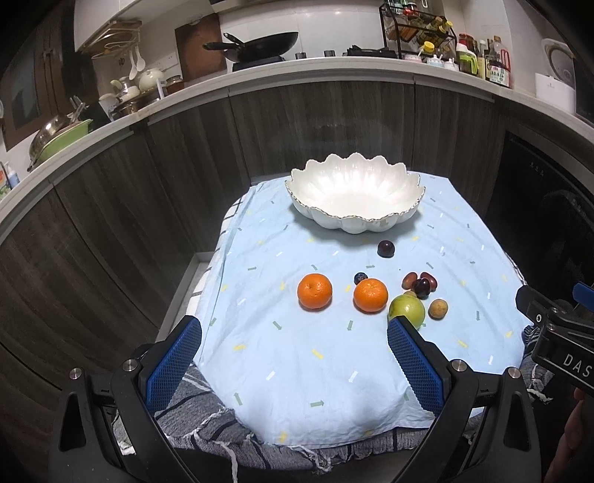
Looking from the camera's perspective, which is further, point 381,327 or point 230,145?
point 230,145

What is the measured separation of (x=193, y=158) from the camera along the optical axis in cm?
73.1

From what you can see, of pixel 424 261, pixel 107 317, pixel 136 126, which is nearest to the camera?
pixel 424 261

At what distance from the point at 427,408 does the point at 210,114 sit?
825 millimetres

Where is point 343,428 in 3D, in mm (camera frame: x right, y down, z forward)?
(53, 185, 185)

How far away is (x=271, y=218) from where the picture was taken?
474 mm

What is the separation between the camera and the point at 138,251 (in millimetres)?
674

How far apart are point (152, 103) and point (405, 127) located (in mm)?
862

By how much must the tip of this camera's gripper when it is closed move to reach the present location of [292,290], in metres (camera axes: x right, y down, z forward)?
(-0.002, 0.020, 0.200)

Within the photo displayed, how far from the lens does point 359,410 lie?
193 millimetres

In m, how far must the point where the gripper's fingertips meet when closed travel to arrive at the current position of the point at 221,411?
0.16

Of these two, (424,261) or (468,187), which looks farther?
(468,187)

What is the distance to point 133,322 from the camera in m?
0.62

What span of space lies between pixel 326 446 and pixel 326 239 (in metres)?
0.33

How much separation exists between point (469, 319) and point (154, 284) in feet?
3.06

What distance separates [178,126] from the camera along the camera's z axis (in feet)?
2.10

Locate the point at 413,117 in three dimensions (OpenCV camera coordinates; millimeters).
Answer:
(386, -438, 570)

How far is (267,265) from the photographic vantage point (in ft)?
1.23

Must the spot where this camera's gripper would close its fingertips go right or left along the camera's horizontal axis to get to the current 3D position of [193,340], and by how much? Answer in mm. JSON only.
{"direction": "left", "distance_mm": 47}

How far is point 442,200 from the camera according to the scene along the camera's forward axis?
44.8 centimetres

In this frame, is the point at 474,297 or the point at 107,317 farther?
the point at 107,317

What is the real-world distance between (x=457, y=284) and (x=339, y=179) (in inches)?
14.22

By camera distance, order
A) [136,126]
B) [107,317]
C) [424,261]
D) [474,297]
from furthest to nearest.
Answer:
[136,126] → [107,317] → [424,261] → [474,297]

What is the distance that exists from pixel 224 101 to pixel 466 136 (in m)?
0.84

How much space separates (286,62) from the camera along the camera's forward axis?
479 millimetres

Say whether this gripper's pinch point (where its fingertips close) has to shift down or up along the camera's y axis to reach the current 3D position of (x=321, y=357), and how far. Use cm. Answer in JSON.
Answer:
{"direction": "down", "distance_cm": 8.9}

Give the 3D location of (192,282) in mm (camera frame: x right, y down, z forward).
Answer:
(-489, 141, 1013)
